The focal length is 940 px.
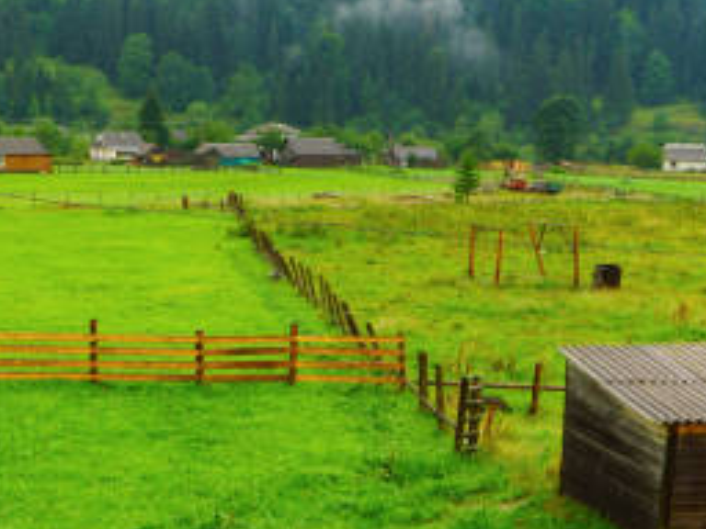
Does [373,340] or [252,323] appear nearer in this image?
[373,340]

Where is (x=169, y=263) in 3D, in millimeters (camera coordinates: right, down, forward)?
(-8427, -95, 43874)

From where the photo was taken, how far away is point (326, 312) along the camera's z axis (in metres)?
30.4

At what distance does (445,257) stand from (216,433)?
1145 inches

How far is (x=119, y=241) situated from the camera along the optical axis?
52.3 metres

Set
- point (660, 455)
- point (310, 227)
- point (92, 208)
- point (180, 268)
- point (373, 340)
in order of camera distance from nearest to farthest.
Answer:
point (660, 455) → point (373, 340) → point (180, 268) → point (310, 227) → point (92, 208)

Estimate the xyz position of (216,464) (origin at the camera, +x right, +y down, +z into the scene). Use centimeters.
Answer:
(-254, 374, 1797)

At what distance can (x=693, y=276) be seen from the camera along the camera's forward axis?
141 ft

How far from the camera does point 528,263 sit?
1818 inches

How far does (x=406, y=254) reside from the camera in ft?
159

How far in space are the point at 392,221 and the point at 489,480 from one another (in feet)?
151

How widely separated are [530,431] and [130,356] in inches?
438

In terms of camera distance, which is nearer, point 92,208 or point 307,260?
point 307,260

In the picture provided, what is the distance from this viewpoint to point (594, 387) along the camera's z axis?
15.6 meters

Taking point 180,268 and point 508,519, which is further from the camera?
point 180,268

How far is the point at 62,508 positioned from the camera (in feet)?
51.8

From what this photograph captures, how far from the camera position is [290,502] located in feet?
53.0

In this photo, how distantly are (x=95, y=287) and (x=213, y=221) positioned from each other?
88.8ft

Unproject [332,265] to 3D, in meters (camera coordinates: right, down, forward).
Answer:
(-0.92, 0.04, 43.86)

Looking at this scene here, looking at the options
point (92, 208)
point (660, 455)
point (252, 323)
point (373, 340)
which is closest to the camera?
point (660, 455)

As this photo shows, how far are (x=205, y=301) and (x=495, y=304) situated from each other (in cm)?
1066

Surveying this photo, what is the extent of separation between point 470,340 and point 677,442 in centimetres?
1533

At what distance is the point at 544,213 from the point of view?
72108 mm
